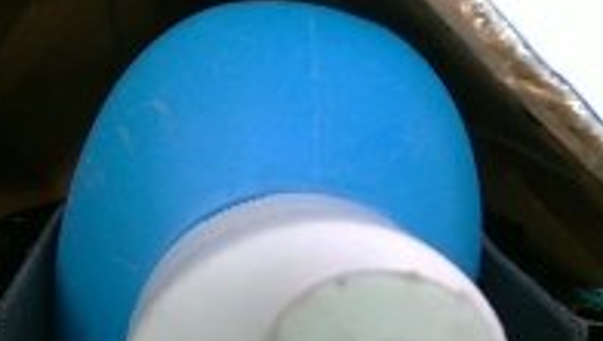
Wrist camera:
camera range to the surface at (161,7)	9.1 inches
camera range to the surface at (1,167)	8.4 inches
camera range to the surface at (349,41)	3.6 inches
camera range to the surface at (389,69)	3.6 inches
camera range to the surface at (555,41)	10.1 inches
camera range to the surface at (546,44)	10.1 inches
